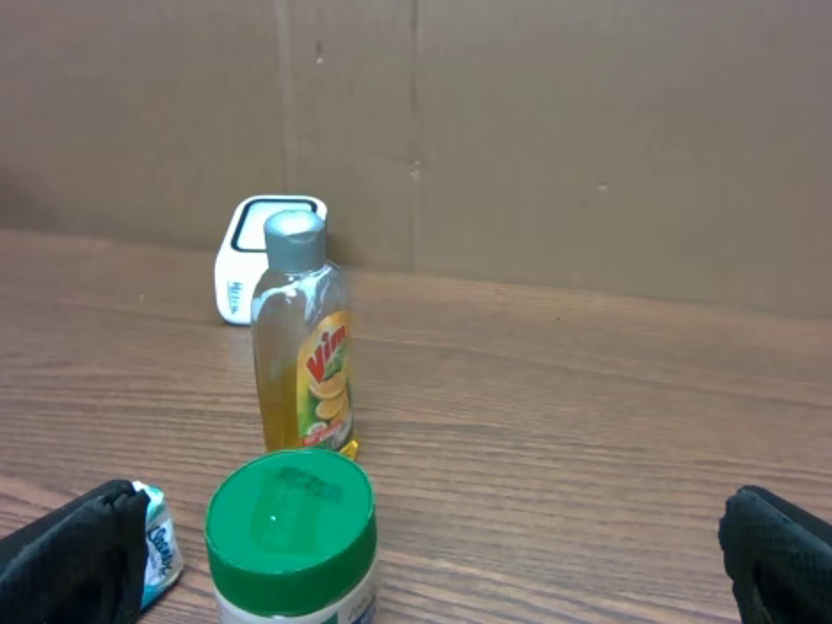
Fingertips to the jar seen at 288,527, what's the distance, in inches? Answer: Looks like 5.5 inches.
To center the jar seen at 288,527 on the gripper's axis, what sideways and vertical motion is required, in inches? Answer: You'd move 2.3 inches left and 3.7 inches down.
